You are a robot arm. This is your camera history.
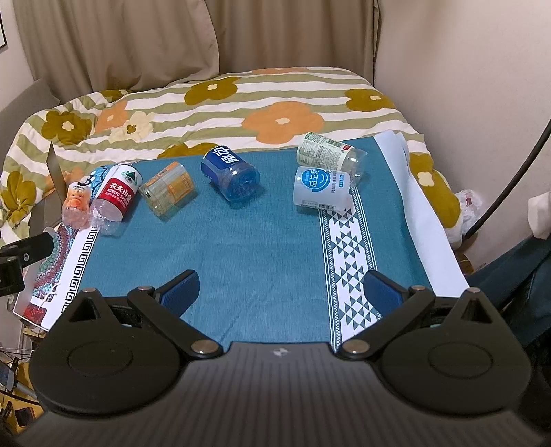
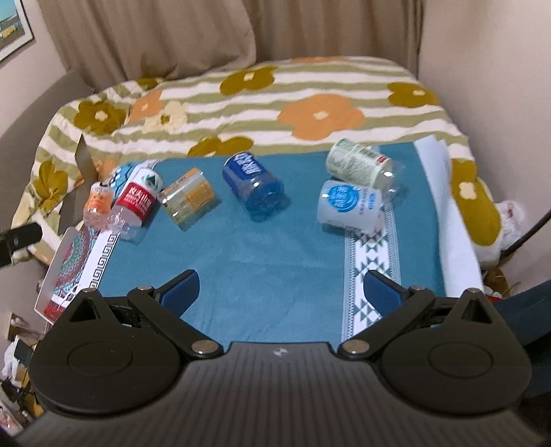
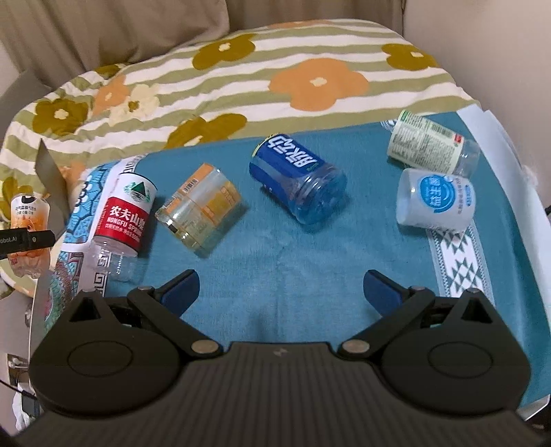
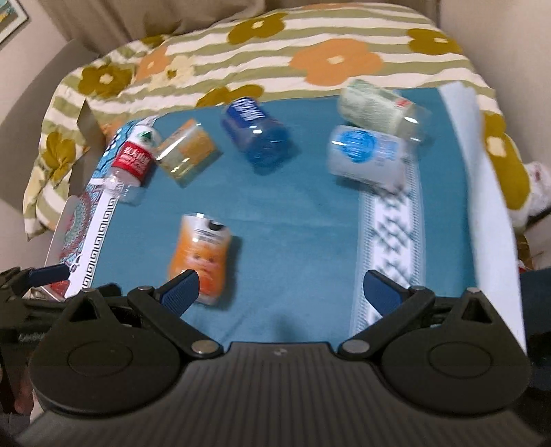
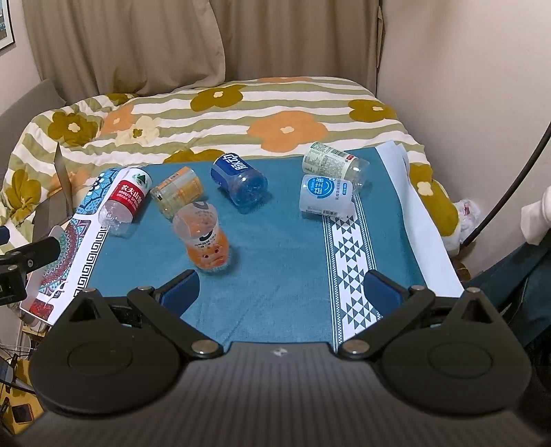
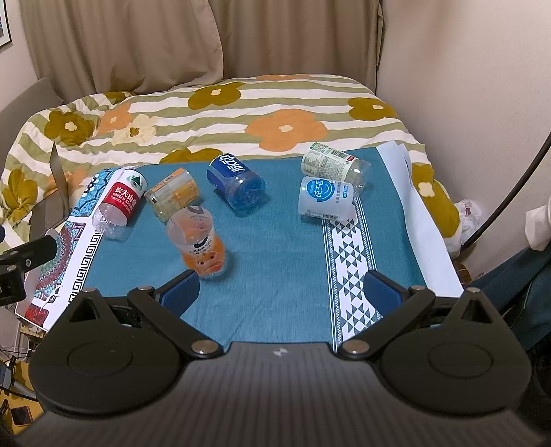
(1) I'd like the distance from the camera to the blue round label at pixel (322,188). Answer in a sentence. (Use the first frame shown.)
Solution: In camera coordinates, the blue round label at pixel (322,188) has a depth of 34.1 centimeters.
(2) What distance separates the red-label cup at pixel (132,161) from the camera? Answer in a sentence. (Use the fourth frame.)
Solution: The red-label cup at pixel (132,161) sits 34.1 centimeters from the camera.
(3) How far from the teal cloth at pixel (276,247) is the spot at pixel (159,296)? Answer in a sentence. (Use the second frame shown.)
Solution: The distance from the spot at pixel (159,296) to the teal cloth at pixel (276,247) is 25.4 centimeters.
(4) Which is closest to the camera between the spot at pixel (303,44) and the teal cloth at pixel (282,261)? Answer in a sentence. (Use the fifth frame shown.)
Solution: Measured from the camera, the closer of the spot at pixel (303,44) and the teal cloth at pixel (282,261) is the teal cloth at pixel (282,261).
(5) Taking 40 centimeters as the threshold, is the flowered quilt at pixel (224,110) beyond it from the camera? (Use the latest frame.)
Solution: Yes
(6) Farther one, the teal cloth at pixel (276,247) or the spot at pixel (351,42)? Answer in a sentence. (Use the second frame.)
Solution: Given the teal cloth at pixel (276,247) and the spot at pixel (351,42), the farther one from the lens is the spot at pixel (351,42).
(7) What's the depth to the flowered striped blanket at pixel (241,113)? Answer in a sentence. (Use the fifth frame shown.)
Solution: The camera sees the flowered striped blanket at pixel (241,113) at a depth of 100.5 centimeters.
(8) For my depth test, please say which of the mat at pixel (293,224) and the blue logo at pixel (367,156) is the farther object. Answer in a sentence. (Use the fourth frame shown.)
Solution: Depth comparison of the mat at pixel (293,224) and the blue logo at pixel (367,156): the farther is the mat.
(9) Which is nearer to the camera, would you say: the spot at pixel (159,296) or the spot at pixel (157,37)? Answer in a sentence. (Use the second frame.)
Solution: Checking the spot at pixel (159,296) against the spot at pixel (157,37), the one with less depth is the spot at pixel (159,296).
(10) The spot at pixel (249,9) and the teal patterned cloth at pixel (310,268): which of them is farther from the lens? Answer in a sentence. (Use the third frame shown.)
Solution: In terms of distance to the camera, between the spot at pixel (249,9) and the teal patterned cloth at pixel (310,268) the larger belongs to the spot at pixel (249,9).
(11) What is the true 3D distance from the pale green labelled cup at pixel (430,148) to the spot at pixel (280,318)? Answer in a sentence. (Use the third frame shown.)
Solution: The distance from the pale green labelled cup at pixel (430,148) to the spot at pixel (280,318) is 23.4 centimeters.
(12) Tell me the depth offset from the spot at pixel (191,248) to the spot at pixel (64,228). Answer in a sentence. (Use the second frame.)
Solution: Measured from the camera, the spot at pixel (64,228) sits behind the spot at pixel (191,248) by 32.1 centimeters.
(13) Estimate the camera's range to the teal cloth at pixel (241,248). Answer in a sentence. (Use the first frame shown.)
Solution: Looking through the camera, the teal cloth at pixel (241,248) is about 35.0 centimeters away.
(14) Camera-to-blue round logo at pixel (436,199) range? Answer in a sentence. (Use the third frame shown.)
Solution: The blue round logo at pixel (436,199) sits 20.1 centimeters from the camera.
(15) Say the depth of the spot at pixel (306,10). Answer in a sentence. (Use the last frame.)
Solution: From where the picture was taken, the spot at pixel (306,10) is about 107.3 centimeters away.
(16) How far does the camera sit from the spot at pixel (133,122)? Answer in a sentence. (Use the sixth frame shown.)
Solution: The estimated depth of the spot at pixel (133,122) from the camera is 103.9 centimeters.
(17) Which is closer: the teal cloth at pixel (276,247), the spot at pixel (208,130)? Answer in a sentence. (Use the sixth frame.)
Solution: Of the teal cloth at pixel (276,247) and the spot at pixel (208,130), the lower depth value goes to the teal cloth at pixel (276,247).
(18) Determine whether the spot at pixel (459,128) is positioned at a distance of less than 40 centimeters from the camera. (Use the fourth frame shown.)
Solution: Yes
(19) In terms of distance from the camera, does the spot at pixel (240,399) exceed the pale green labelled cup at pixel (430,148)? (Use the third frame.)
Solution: No
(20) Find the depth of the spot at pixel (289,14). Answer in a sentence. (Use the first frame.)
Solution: The z-distance from the camera to the spot at pixel (289,14) is 109.8 centimeters.
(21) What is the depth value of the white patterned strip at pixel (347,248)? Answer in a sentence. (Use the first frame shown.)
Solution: Looking through the camera, the white patterned strip at pixel (347,248) is about 33.8 centimeters away.
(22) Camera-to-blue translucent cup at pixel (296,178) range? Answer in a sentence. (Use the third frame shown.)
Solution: The distance from the camera to the blue translucent cup at pixel (296,178) is 23.1 centimeters.
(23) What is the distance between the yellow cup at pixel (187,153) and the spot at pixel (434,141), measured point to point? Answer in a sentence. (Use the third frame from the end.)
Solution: The estimated distance from the spot at pixel (434,141) to the yellow cup at pixel (187,153) is 33.0 centimeters.
